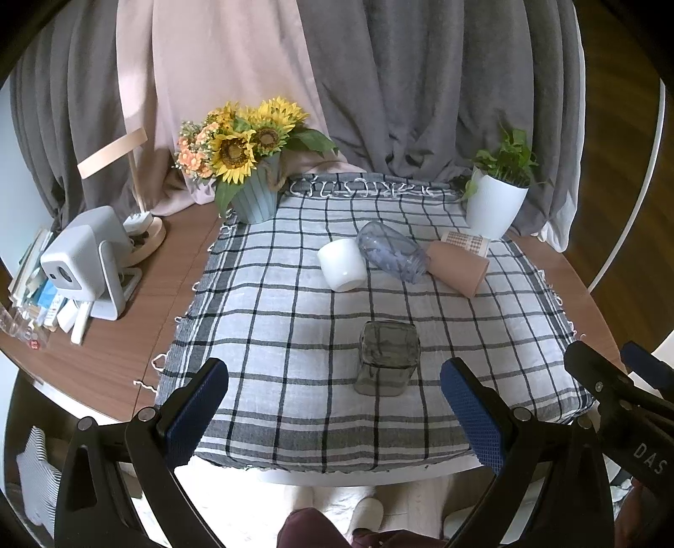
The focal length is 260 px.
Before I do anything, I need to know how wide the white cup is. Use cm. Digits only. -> 6.3
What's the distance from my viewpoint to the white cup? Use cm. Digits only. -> 37.9
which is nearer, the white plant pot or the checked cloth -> checked cloth
